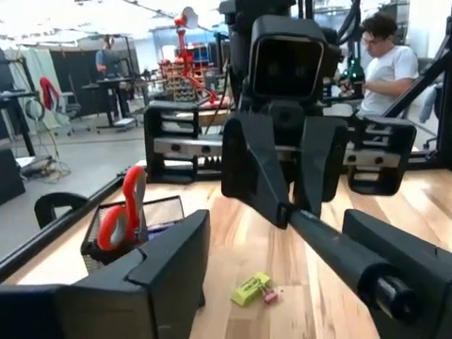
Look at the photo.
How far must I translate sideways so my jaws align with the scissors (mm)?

127 millimeters left

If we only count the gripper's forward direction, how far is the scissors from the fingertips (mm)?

143 millimeters

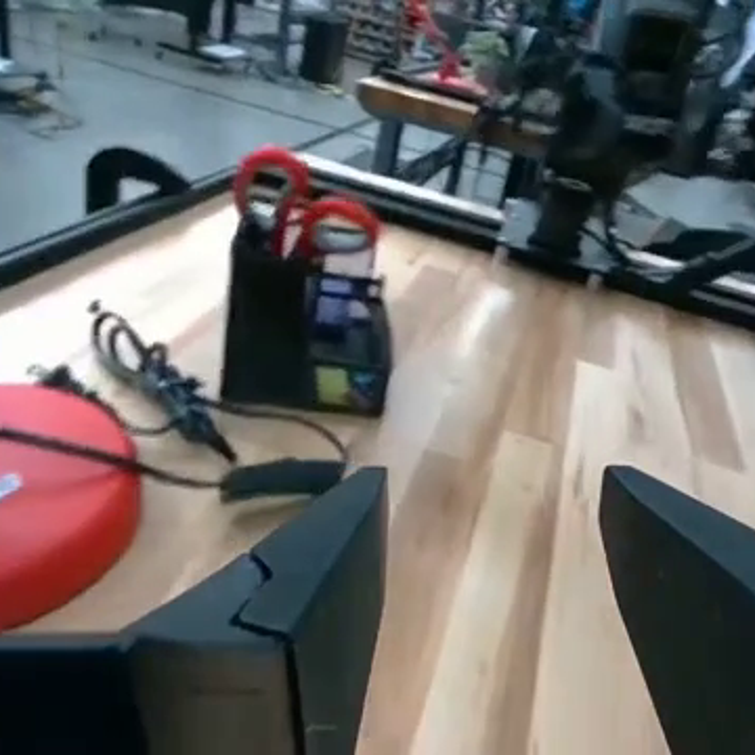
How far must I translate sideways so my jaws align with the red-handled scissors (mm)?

68 millimeters left

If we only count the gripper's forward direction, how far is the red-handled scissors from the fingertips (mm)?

282 millimeters

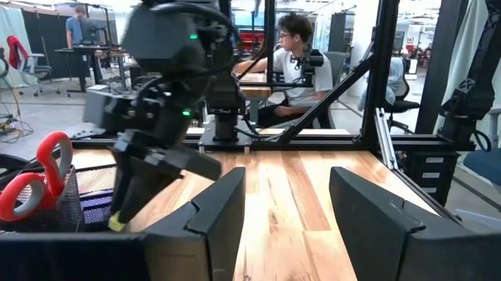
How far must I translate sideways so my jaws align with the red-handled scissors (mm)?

211 millimeters left

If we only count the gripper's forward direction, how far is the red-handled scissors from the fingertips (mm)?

112 millimeters

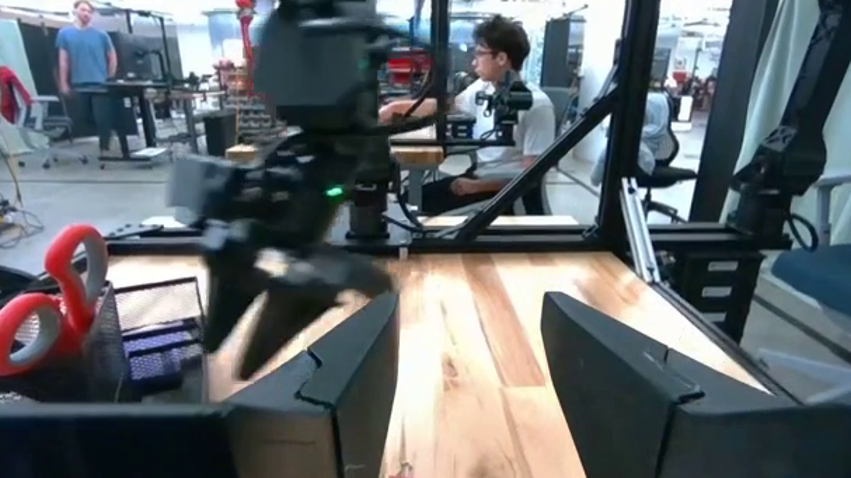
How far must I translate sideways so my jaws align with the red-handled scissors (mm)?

211 millimeters left

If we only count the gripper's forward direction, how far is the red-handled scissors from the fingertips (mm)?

116 millimeters

